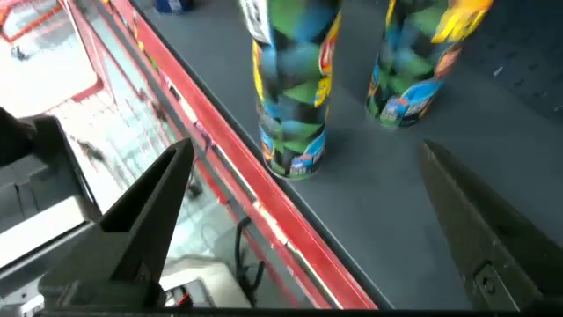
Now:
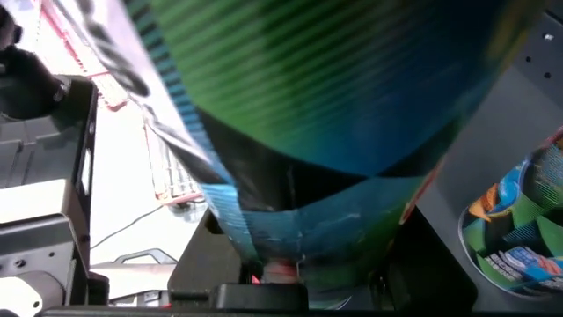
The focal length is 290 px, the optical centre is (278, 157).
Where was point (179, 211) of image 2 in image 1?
hidden
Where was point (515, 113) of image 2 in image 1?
[376, 34]
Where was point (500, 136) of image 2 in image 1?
[372, 50]
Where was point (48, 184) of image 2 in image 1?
[62, 204]
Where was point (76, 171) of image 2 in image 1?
[80, 187]
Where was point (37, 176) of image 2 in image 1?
[47, 202]
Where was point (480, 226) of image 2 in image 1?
[369, 98]
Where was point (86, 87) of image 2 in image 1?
[50, 122]
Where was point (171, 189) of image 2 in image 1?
hidden
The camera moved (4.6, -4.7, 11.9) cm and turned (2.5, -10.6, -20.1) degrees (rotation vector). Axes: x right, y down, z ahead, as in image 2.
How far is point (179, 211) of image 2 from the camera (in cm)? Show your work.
Same point in image 1: hidden, so can't triangulate
Depth by eye ~ 118.6 cm
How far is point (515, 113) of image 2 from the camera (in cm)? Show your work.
Same point in image 1: (376, 34)
Lens distortion: small
Corrected for the turn = (376, 34) rotated by (-2.5, 10.6, 20.1) degrees = (476, 91)
Disparity in x = 476 - 515 = -39 px
Pixels from centre = 476 - 278 = 198 px
Depth = (focal length * move right - pixels from centre * move ahead) / disparity = (290 * 4.6 - 198 * 11.9) / (-39) = (1334 - 2356.2) / (-39) = -1022.2 / (-39) = 26.2 cm
